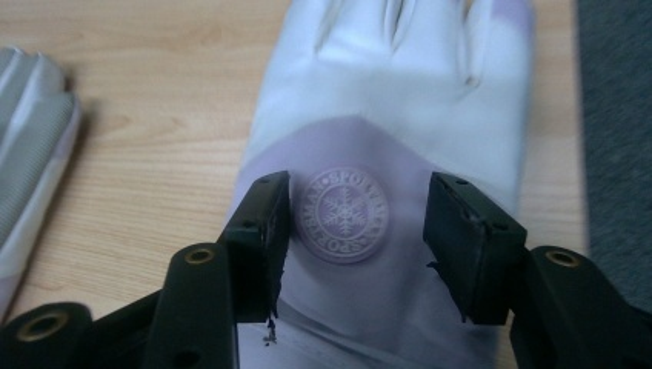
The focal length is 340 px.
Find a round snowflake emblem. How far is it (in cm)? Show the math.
Position in the image: (346, 212)
Edges: (341, 168), (341, 263)
Size in the image = 263 - 168 = 95 px
Actual size ≈ 2.9 cm
Depth = focal length · actual size / size in the image = 340 · 2.9 / 95 = 10.4 cm
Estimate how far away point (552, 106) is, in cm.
13.9
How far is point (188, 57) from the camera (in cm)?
19.8
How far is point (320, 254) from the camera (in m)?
0.099
